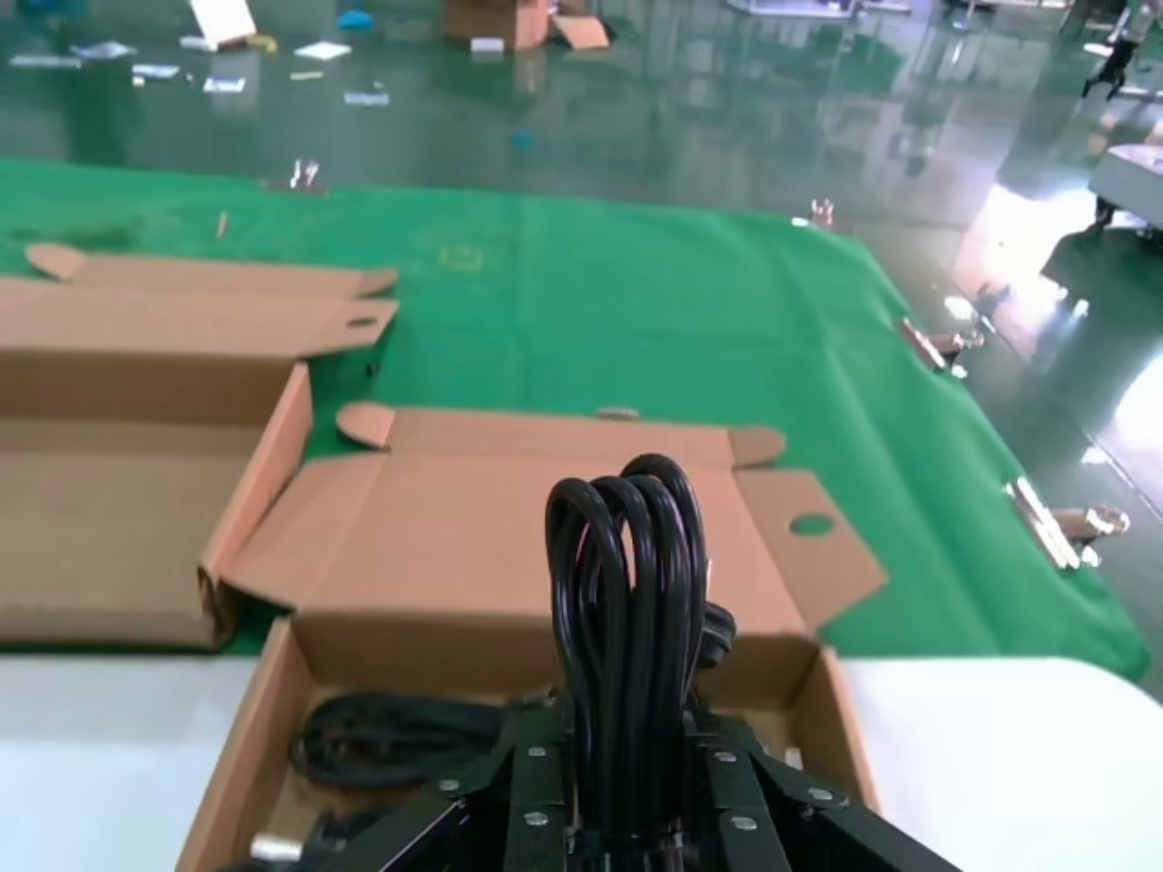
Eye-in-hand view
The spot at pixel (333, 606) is 5 centimeters above the work surface.
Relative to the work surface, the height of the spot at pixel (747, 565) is 4 centimeters.
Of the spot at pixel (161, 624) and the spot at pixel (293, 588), the spot at pixel (293, 588) is higher.
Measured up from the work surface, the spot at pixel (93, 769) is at 0 centimeters.
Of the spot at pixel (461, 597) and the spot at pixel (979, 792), the spot at pixel (461, 597) is higher.
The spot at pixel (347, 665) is 2 centimeters above the work surface.
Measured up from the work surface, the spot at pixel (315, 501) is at 2 centimeters.
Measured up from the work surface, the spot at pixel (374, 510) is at 2 centimeters.
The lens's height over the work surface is 32 centimeters.
